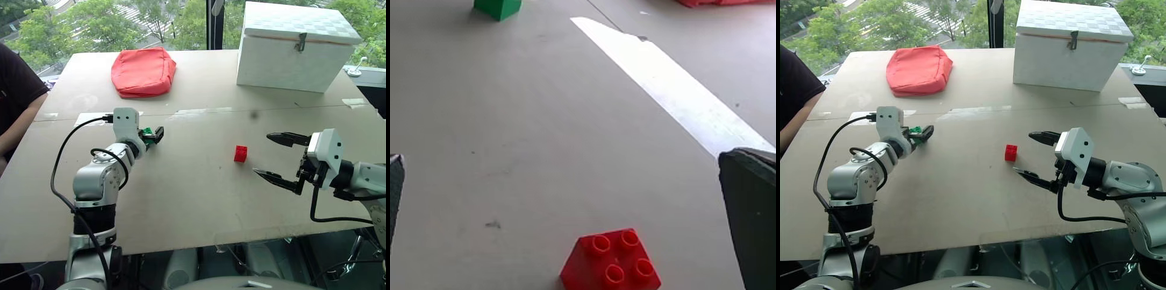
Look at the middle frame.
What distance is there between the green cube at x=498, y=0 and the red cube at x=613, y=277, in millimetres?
265 millimetres
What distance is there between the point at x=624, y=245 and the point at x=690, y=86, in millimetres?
216 millimetres
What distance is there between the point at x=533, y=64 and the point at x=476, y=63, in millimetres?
46 millimetres
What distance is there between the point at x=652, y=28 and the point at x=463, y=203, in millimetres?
278 millimetres
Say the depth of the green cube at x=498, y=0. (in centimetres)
38.1 centimetres
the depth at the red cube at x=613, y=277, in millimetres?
208 millimetres
